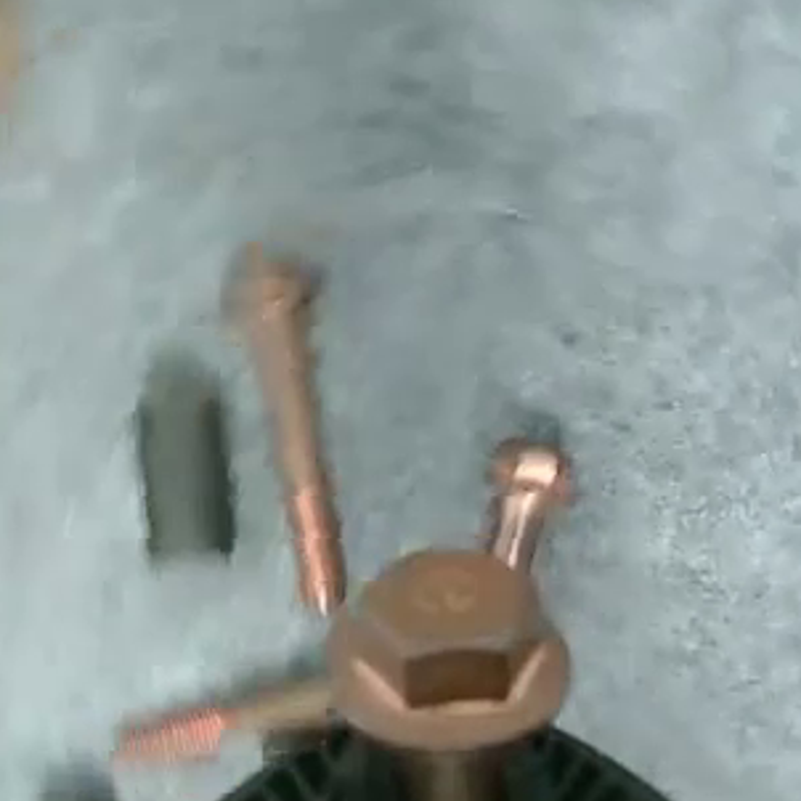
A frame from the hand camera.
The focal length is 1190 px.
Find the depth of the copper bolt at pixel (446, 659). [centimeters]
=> about 10.2 centimeters
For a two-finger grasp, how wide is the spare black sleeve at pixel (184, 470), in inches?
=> about 0.7 inches
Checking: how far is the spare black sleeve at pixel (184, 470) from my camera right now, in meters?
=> about 0.245 meters
